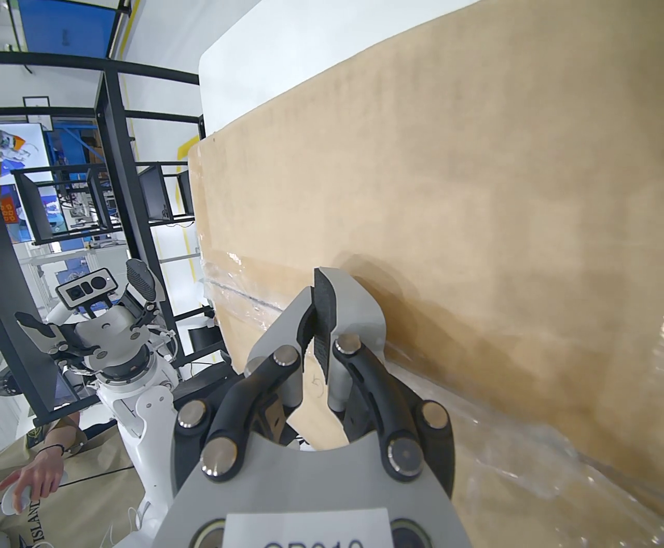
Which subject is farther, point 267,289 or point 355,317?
point 267,289

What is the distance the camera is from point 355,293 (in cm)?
9.7

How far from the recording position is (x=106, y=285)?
336 millimetres

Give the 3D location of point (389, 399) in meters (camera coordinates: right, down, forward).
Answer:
(0.017, 0.034, 0.067)

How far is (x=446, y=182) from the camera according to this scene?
0.258ft

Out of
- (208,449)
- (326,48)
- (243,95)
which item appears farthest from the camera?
(243,95)

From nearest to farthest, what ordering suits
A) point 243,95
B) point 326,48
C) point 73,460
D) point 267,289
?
point 267,289 → point 326,48 → point 243,95 → point 73,460

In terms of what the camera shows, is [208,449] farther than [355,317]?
No

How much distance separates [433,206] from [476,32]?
4.9 cm

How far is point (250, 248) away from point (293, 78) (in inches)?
11.33

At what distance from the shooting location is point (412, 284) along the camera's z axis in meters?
0.099

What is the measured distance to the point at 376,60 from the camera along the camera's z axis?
0.084 meters

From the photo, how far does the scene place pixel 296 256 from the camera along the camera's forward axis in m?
0.148

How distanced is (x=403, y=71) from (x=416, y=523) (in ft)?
0.392

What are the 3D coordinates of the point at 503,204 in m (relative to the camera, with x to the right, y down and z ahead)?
(0.051, -0.019, 0.069)

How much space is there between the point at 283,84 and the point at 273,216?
30.5 centimetres

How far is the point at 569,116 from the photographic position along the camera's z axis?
53mm

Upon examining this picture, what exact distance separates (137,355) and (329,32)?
0.460 meters

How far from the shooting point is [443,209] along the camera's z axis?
0.082 metres

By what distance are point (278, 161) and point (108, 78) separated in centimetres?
71.1

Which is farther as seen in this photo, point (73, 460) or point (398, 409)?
point (73, 460)

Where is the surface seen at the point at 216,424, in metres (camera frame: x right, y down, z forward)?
(-0.027, 0.039, 0.063)

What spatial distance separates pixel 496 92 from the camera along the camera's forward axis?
63mm
